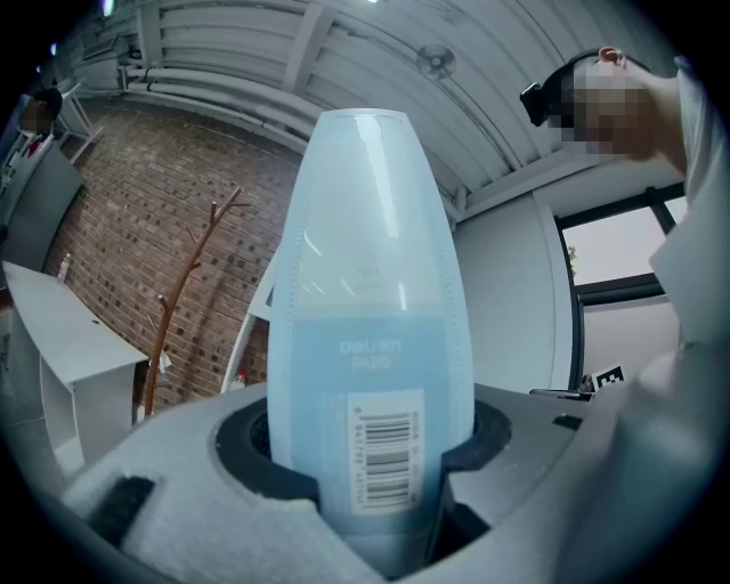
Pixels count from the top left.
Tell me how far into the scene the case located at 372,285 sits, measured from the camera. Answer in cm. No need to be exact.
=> roughly 7 centimetres
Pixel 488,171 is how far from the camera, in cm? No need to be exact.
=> roughly 118 centimetres
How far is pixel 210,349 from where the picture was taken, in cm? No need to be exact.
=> roughly 79 centimetres
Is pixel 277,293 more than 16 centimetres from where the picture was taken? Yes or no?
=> no
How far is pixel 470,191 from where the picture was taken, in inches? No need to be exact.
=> roughly 57 inches
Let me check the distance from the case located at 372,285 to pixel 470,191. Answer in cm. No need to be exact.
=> roughly 200 centimetres
